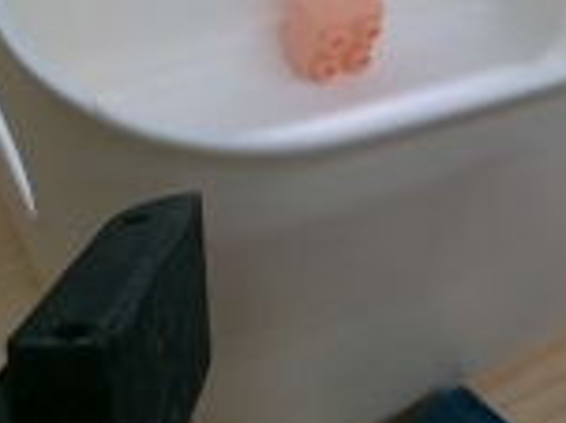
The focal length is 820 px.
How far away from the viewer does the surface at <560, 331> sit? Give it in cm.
27.1 centimetres
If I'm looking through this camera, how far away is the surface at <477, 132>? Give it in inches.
5.0 inches
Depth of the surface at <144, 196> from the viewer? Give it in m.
0.109 metres
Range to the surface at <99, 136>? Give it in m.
0.111 metres
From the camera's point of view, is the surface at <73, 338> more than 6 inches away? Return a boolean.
False
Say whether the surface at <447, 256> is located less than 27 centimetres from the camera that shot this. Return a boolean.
True
